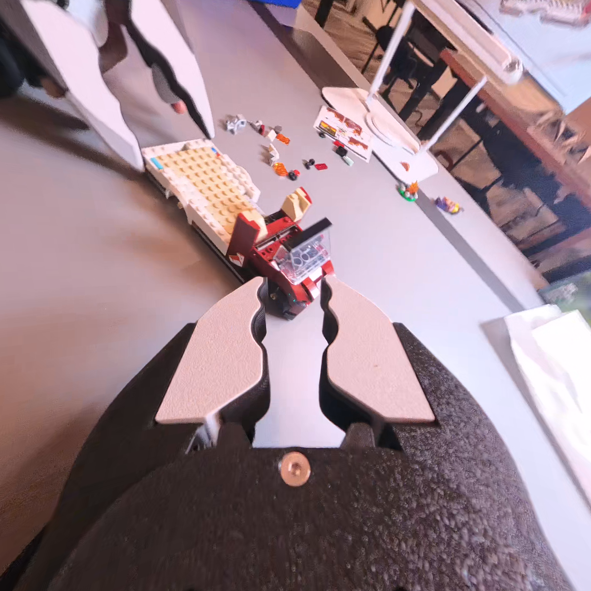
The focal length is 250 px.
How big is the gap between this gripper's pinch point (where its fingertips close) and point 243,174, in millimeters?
137

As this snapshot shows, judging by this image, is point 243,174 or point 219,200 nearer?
point 219,200

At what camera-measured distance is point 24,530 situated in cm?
10.6

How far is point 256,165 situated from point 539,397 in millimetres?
404

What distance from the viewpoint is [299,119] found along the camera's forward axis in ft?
1.153

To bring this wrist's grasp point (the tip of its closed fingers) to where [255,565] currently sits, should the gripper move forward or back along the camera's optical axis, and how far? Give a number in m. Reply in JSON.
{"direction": "back", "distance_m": 0.106}

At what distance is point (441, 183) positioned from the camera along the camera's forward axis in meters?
0.463

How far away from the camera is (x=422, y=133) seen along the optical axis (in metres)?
1.685

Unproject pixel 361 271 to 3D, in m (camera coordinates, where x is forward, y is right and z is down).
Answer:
(0.266, 0.071, -0.026)

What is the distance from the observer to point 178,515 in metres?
0.043

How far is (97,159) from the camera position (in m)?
0.197

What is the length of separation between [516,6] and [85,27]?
1.341 ft

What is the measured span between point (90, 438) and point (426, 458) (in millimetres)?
77

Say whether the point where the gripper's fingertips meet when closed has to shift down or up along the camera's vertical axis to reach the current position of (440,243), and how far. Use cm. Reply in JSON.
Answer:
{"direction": "up", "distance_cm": 6.6}

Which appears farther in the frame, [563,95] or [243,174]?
[563,95]

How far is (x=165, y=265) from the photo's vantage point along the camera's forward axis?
18.2 cm

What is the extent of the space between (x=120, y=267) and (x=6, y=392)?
3.33 inches

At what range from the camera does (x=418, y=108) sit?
2908 millimetres

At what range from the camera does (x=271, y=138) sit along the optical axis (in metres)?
0.301

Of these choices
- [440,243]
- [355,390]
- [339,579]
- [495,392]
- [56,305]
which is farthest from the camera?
[440,243]

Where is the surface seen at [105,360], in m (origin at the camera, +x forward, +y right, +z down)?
(0.144, -0.110, 0.038)

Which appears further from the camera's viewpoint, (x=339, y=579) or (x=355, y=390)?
(x=355, y=390)

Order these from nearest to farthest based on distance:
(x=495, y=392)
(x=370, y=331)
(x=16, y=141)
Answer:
(x=370, y=331) → (x=16, y=141) → (x=495, y=392)

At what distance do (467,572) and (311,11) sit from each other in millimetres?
4722

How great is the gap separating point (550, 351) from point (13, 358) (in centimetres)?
47.6

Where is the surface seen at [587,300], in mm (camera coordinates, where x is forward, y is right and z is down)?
(371, 437, 7)

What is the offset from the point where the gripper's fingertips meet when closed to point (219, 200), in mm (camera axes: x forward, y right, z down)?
(59, -62, -69)
